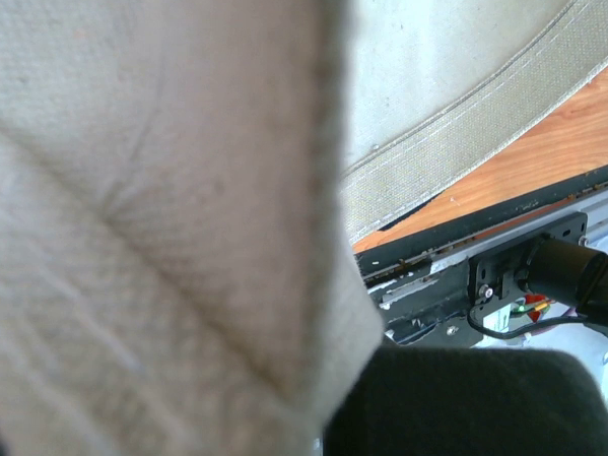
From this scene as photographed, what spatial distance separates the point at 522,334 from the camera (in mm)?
452

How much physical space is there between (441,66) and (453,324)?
29.1cm

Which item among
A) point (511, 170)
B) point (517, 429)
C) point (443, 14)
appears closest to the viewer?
point (517, 429)

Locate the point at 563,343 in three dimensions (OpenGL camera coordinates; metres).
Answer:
(0.354, -0.158, -0.527)

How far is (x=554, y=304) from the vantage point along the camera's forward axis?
0.464 m

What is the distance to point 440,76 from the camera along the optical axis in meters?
0.160

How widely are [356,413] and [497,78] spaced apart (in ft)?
0.537

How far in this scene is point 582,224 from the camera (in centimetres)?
45.9

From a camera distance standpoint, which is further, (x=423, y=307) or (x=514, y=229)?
(x=514, y=229)

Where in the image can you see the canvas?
[155,213]

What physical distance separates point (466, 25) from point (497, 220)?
11.32 inches

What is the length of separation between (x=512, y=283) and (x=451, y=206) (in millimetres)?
138

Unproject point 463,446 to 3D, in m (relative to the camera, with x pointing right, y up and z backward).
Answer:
(0.012, -0.016, -0.029)

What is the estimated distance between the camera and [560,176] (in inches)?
16.67

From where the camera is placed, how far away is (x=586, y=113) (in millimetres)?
418

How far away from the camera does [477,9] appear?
0.509ft

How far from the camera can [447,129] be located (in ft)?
0.528

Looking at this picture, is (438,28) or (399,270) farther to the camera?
(399,270)
